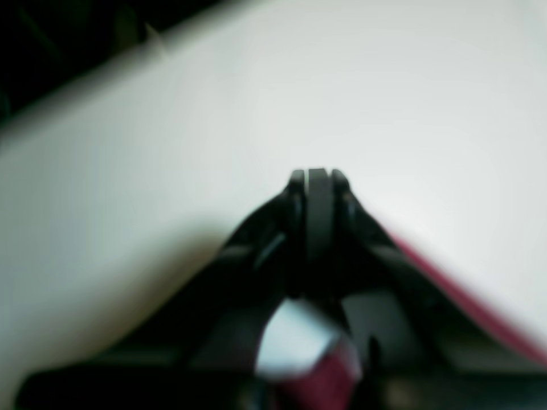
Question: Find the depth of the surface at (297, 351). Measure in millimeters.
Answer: ~151 mm

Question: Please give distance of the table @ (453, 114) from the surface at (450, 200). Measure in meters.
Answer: ~0.076 m

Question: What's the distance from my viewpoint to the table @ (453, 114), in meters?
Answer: ~0.226 m

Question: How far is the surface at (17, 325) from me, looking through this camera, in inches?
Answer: ~5.6 in

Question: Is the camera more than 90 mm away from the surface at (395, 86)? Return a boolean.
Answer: true

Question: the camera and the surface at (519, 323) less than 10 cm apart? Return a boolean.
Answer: false

